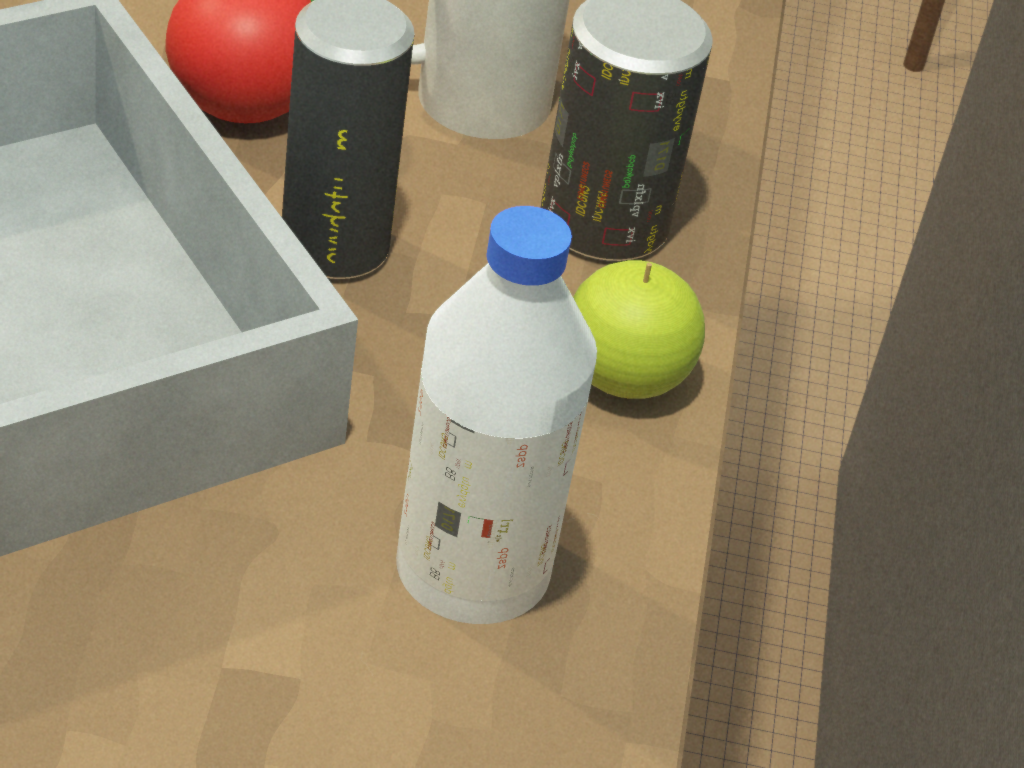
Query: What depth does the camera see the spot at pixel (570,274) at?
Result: It's 108.8 cm away.
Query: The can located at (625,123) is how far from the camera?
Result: Looks like 103.5 cm.
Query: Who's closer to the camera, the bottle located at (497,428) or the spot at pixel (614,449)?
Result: the bottle located at (497,428)
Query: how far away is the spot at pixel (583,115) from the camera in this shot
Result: Around 104.4 cm.
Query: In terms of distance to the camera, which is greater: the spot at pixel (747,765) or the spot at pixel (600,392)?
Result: The spot at pixel (747,765), I'd say.
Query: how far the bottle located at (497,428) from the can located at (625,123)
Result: The distance is about 24.5 cm.
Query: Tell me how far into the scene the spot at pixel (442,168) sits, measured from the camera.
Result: It's 113.5 cm away.
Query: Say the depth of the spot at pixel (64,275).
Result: Maybe 103.8 cm.
